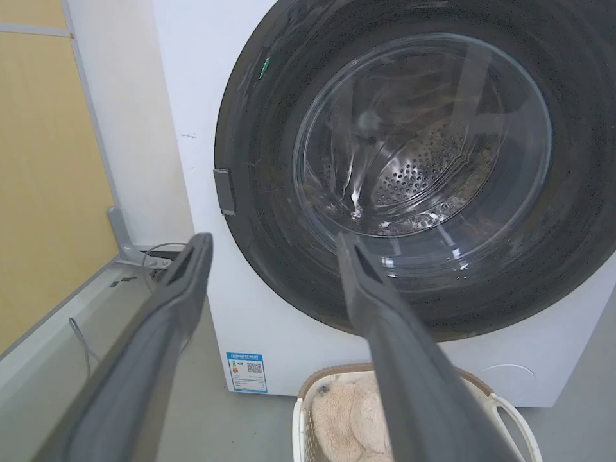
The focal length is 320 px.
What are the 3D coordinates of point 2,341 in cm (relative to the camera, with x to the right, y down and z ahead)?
(-71.7, 26.3, 66.7)

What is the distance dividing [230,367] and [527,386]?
0.53 meters

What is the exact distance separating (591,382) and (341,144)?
0.73 metres

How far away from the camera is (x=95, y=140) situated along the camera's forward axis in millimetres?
930

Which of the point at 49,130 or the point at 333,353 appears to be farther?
the point at 49,130

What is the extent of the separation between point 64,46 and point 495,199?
1090mm

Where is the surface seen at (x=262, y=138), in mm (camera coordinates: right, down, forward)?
(-56, -113, 380)

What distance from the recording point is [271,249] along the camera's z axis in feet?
1.44

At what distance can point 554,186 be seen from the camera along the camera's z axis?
38.2 centimetres

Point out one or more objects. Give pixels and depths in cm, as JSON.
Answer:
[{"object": "small blue label", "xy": [247, 370], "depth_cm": 59.9}]

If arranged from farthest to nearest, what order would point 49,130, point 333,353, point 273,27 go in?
1. point 49,130
2. point 333,353
3. point 273,27

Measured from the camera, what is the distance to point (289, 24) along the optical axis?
0.31 m

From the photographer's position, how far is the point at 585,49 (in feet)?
1.00

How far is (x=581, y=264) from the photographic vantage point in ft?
1.30

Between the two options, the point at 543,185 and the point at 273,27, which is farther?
the point at 543,185

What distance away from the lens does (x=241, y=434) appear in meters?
0.59

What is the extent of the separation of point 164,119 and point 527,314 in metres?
0.98

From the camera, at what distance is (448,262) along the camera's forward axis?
46.7 centimetres
